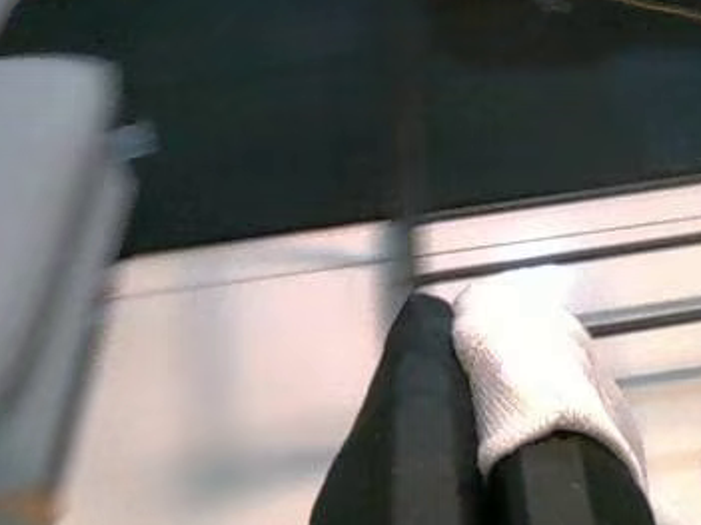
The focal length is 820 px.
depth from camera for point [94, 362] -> Around 43.1 inches.
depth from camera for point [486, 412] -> Around 2.8 inches.
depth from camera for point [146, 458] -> Around 38.6 inches.
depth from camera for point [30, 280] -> Around 31.5 inches.
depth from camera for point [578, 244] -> Around 43.5 inches.
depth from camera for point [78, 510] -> Around 37.6 inches.
